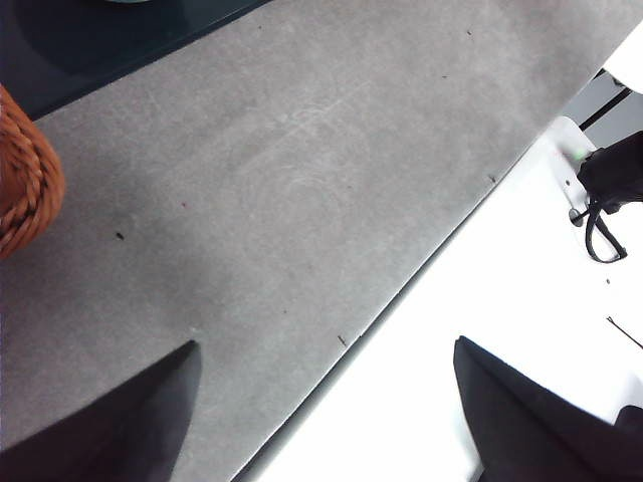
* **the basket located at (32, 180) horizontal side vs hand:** left
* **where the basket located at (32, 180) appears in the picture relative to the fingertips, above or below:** above
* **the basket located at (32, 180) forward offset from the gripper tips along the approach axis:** 0.10 metres
